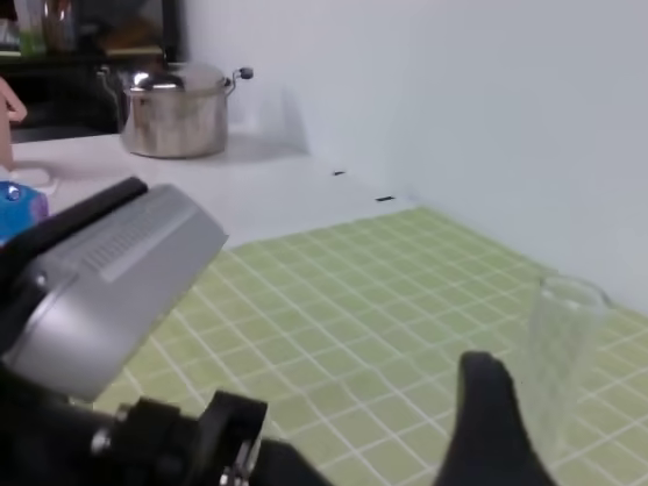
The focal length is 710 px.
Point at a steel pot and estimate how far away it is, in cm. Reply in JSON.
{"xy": [173, 106], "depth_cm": 126.9}
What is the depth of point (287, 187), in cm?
118.7
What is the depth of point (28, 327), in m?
0.143
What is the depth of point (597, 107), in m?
0.820
